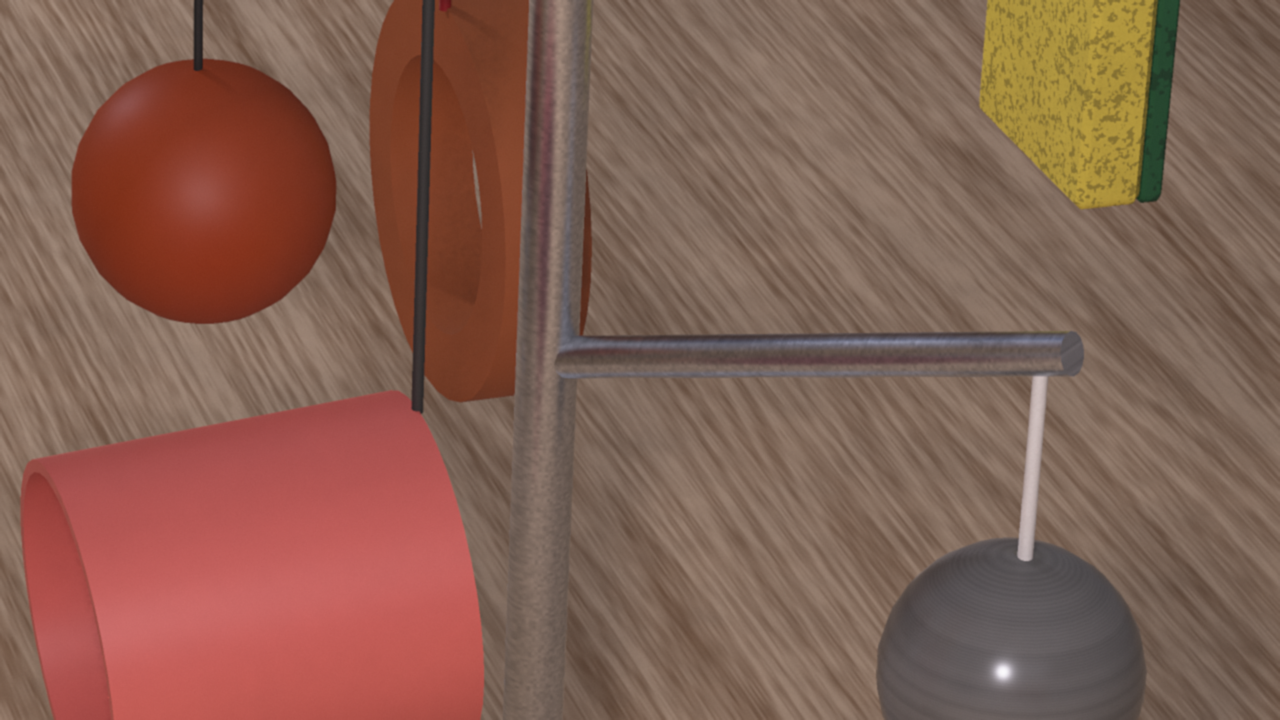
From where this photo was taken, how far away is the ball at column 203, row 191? 1.30m
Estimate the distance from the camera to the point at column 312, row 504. 1.22m
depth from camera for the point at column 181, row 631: 1.20m
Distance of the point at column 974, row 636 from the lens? 1.28m
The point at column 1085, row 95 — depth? 1.37m
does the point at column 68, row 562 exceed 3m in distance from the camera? nope
